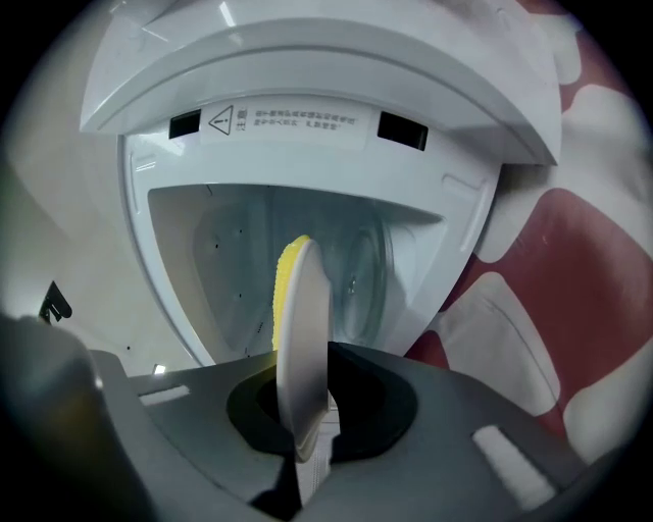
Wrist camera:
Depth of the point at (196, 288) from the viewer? Maybe 12.5 cm.
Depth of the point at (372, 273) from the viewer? Maybe 16.8 cm.
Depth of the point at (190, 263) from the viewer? Maybe 11.4 cm.
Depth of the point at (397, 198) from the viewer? Maybe 6.5 cm.
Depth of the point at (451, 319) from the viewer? Maybe 10.5 cm.
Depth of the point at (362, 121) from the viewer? Maybe 4.9 cm.
